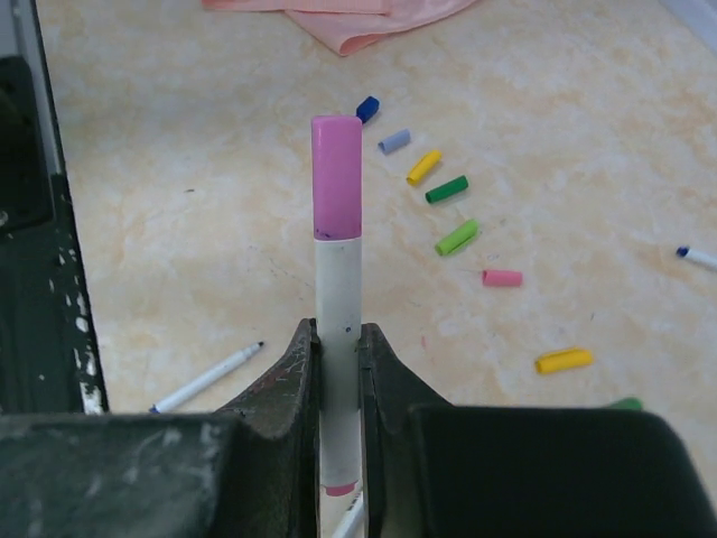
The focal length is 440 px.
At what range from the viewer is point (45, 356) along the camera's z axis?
30.7cm

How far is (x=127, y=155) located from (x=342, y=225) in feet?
1.17

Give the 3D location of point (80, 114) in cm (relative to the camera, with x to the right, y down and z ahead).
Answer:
(-26.1, -14.8, 40.8)

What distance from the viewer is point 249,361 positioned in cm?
31.7

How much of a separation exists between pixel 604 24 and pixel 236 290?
1.743 feet

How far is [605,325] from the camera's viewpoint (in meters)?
0.35

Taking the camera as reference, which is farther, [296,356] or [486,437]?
[296,356]

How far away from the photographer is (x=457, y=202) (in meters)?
0.39

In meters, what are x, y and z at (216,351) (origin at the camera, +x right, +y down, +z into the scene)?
(-0.103, 0.057, 0.320)

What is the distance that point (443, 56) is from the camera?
0.47 meters

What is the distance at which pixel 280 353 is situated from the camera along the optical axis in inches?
12.69

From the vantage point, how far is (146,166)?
1.269 feet

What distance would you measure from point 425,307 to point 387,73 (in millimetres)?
262

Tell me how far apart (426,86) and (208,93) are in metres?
0.22

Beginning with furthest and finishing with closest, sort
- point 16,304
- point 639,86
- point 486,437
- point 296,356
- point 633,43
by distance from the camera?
point 633,43 → point 639,86 → point 16,304 → point 296,356 → point 486,437

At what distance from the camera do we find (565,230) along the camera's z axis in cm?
38.7

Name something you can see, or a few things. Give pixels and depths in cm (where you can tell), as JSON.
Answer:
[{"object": "magenta plastic cap", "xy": [335, 178], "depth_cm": 10.9}, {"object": "slim white plastic pen barrel", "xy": [337, 280], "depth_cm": 11.8}, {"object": "pink cloth", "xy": [369, 16]}, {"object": "beige tabletop", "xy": [168, 225], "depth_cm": 36.2}]

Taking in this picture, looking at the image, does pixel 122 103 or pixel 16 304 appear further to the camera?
pixel 122 103
